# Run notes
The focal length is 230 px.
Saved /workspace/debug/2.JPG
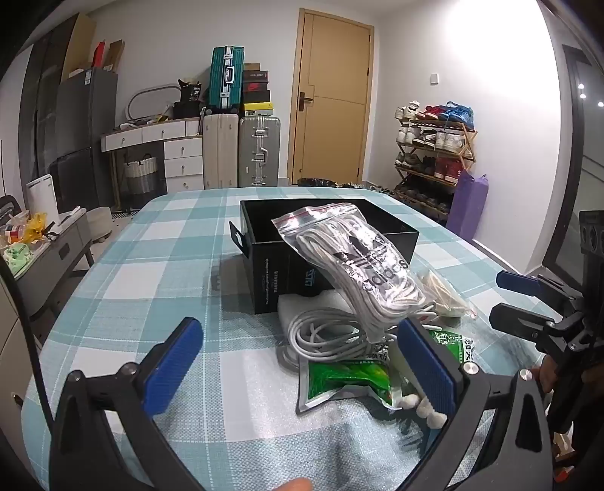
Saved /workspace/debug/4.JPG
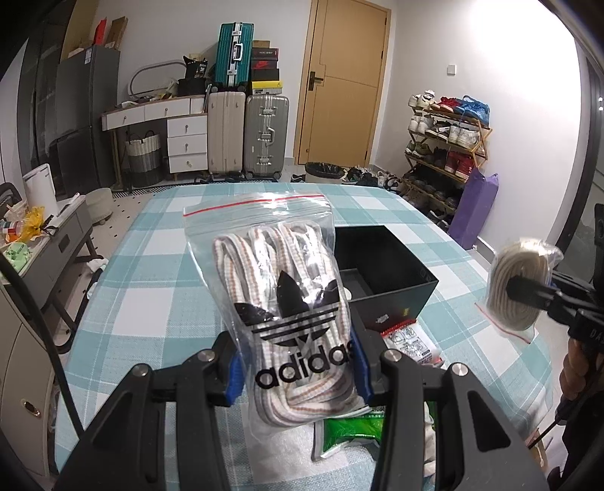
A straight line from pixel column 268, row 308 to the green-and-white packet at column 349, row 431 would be 5.3 inches long.
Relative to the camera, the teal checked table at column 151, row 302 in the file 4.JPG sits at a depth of 9.2 inches.
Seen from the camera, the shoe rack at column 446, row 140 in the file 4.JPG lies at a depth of 47.7 inches.
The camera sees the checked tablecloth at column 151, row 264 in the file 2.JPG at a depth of 10.2 inches.
